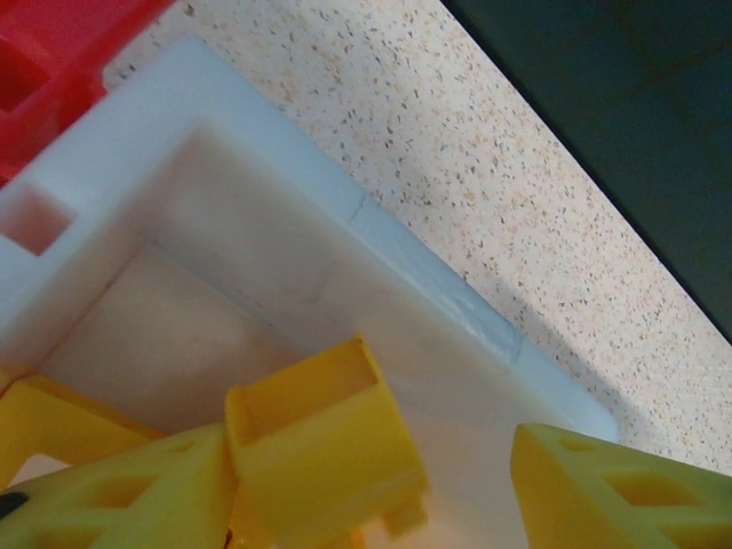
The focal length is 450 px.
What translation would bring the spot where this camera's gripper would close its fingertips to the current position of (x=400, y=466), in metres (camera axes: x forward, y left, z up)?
(-0.010, -0.005, 0.000)

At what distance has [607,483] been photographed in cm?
6.7

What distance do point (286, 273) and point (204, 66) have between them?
42 millimetres

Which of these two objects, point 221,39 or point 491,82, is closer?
point 221,39

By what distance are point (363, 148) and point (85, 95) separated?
0.12 m

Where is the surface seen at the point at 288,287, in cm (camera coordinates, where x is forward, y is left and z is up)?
(9.8, 1.7, -0.2)

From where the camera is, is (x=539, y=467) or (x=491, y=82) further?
(x=491, y=82)

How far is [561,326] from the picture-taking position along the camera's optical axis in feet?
0.75

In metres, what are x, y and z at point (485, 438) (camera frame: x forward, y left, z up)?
(0.109, -0.029, -0.039)

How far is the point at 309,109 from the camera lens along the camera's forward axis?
0.17 m

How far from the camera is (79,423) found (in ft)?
0.28

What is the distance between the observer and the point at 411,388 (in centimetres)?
10.9

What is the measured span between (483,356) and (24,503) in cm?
7.8

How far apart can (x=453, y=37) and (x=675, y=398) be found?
0.828 ft

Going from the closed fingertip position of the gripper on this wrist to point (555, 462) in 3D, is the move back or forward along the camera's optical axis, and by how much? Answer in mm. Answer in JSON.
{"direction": "back", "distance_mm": 19}

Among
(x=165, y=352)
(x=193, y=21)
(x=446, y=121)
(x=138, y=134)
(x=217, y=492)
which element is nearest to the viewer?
(x=138, y=134)

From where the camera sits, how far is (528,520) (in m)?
0.09

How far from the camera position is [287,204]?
74 millimetres

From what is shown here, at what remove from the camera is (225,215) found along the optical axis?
84 mm

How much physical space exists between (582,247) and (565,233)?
0.052 ft

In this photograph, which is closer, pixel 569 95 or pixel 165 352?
pixel 165 352

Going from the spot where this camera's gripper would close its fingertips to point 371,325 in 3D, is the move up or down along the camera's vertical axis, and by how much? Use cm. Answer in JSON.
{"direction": "up", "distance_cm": 2.5}

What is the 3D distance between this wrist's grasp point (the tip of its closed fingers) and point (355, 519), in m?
0.01

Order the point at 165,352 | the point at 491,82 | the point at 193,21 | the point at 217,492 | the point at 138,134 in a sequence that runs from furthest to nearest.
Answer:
1. the point at 491,82
2. the point at 193,21
3. the point at 165,352
4. the point at 217,492
5. the point at 138,134

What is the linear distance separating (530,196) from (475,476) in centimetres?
15.4

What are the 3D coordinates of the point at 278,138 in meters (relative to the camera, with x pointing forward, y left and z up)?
(0.071, 0.014, 0.022)

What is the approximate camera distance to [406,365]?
0.10m
